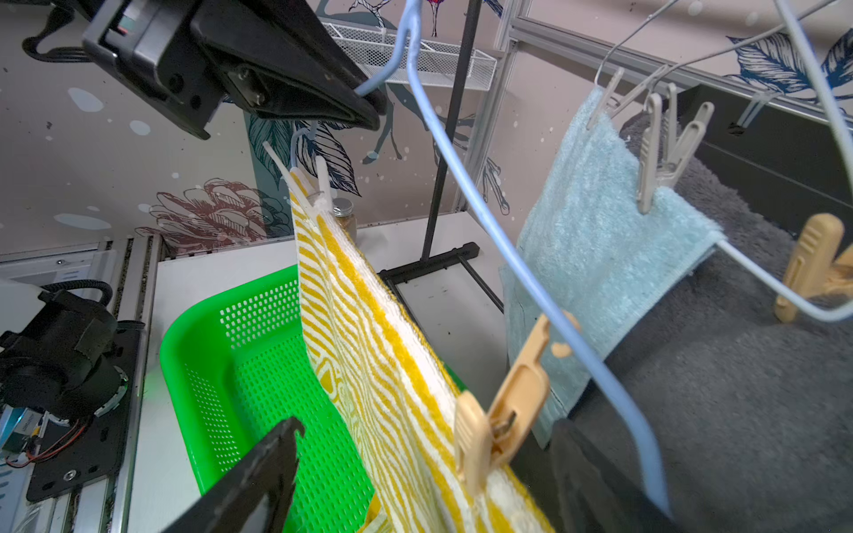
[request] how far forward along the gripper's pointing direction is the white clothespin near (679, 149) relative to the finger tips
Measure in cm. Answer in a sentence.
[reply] Moving straight along its axis, the tool tip reaches the level of the white clothespin near (679, 149) after 15cm.
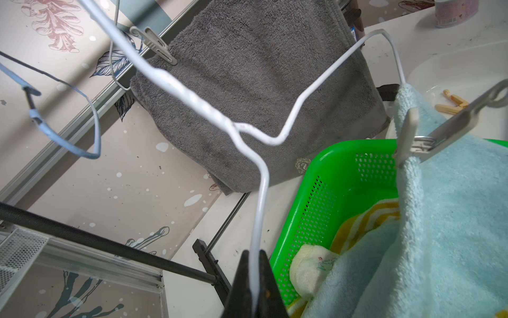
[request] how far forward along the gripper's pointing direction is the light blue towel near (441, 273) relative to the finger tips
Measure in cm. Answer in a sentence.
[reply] Moving straight along its axis, the tool tip reaches the level of the light blue towel near (441, 273) after 4cm.
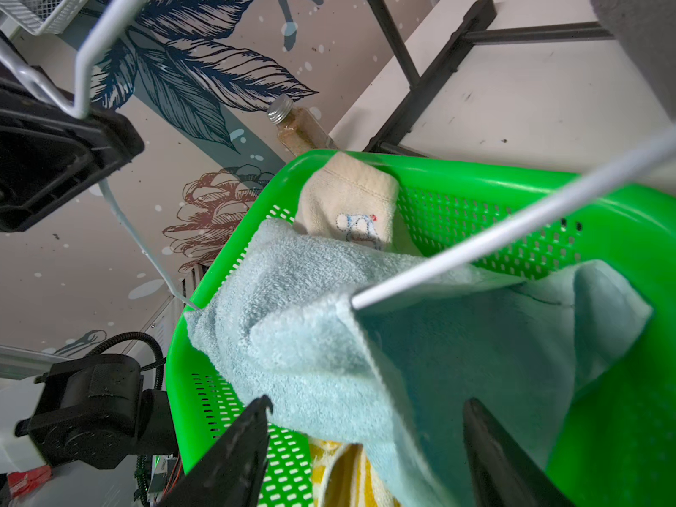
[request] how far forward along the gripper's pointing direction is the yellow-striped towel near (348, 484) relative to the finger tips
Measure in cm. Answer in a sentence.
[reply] Moving straight along its axis, the tool tip reaches the level of the yellow-striped towel after 4cm.
